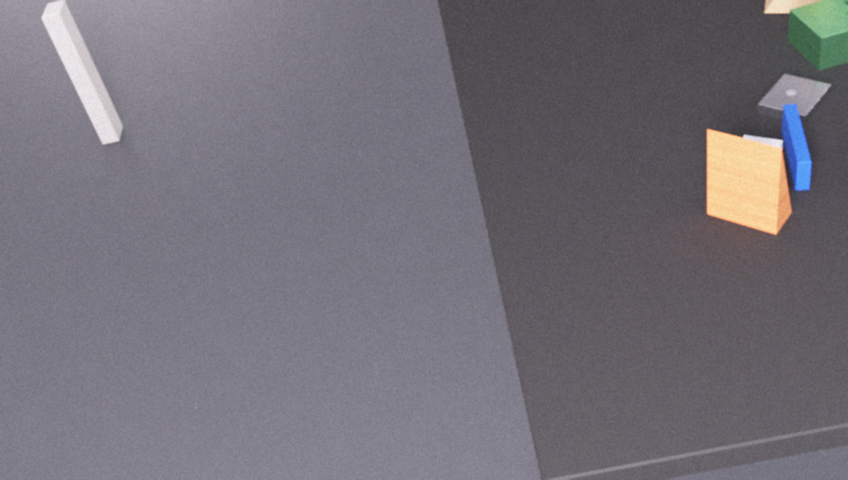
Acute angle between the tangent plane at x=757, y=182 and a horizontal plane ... 90 degrees
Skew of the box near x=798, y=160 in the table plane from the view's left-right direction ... 83 degrees
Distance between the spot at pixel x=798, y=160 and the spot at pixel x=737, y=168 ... 3 inches
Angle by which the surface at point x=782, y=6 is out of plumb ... 0 degrees
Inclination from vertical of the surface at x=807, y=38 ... 0 degrees
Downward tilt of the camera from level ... 40 degrees
